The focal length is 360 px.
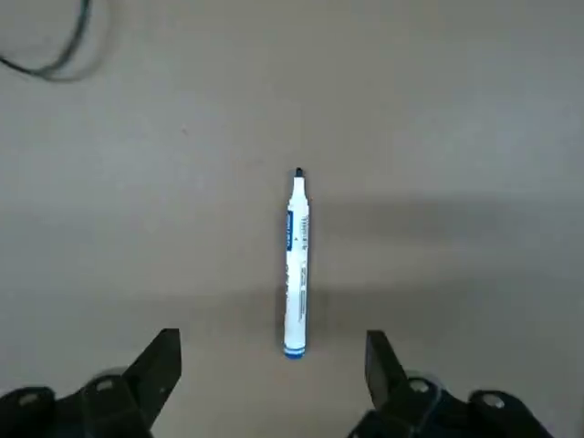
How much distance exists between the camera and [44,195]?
257 mm

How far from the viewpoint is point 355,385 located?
0.269 meters

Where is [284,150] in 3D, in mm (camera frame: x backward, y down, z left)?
(-253, -53, 7)

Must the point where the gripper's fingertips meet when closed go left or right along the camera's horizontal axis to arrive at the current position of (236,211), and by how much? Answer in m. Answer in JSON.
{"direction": "left", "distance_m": 0.033}

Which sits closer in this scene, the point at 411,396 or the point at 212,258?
the point at 411,396

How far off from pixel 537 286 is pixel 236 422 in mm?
251

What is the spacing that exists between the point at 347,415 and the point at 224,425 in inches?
3.73

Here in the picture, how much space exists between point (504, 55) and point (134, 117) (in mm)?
264

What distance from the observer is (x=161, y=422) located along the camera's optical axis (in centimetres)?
27.1

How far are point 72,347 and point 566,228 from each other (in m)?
0.379

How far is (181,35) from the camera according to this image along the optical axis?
0.805 ft

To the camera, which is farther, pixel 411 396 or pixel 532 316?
pixel 532 316

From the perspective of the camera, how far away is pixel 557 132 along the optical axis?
9.87 inches

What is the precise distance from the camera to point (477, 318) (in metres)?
0.264

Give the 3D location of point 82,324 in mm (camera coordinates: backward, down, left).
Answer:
(-265, 76, 159)

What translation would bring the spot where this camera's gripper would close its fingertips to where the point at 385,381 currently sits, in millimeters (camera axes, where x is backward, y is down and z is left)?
(49, -3, -36)

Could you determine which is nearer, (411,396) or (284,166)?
(411,396)

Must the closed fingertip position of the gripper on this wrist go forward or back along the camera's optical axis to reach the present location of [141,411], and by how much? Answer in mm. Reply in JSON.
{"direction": "back", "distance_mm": 49}

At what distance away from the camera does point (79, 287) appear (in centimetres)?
26.3

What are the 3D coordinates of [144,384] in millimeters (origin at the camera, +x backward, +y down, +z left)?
(-109, 50, 46)

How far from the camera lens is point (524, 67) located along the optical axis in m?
0.247

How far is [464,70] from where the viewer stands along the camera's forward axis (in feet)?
0.810

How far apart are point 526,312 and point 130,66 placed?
1.117 feet

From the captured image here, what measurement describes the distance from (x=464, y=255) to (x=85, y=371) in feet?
0.981

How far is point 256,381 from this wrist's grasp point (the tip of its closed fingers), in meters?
0.134
